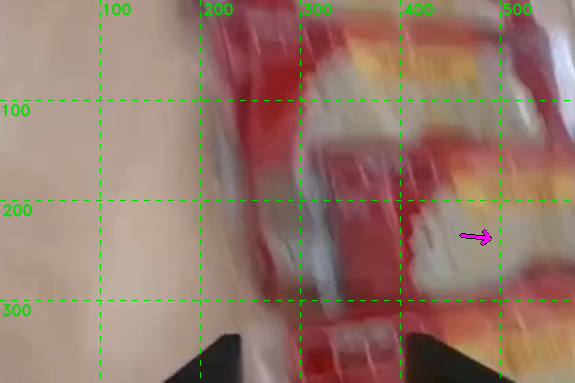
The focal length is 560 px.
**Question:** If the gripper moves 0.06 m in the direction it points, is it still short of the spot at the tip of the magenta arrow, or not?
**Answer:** Yes

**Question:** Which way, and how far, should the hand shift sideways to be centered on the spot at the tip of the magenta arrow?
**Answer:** Something like 0.064 m right.

